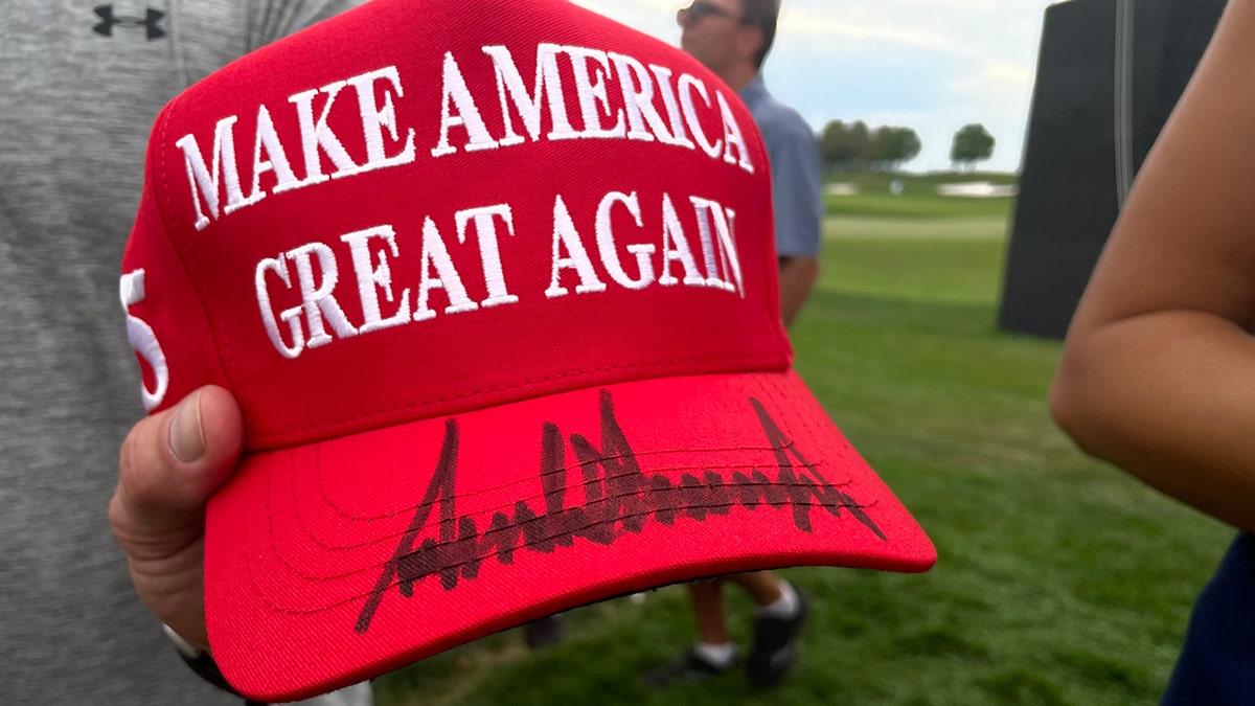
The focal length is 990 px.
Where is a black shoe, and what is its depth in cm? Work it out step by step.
Pixel: (776, 644)
Edges: (754, 685), (803, 593)
Size in the image = sqrt((803 - 754)^2 + (685 - 593)^2) = 104 px
True size: about 21.4 cm
Distance from the camera = focal length * true size / size in the image = 990 * 21.4 / 104 = 203.7 cm
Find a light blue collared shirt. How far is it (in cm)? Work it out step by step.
Pixel: (790, 171)
Edges: (760, 75), (808, 255)
Size in the image = sqrt((808 - 760)^2 + (255 - 75)^2) = 186 px
True size: about 39.2 cm
Distance from the camera = focal length * true size / size in the image = 990 * 39.2 / 186 = 208.6 cm
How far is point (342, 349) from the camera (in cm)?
73.0
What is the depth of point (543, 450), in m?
0.72
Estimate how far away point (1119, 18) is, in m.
1.03
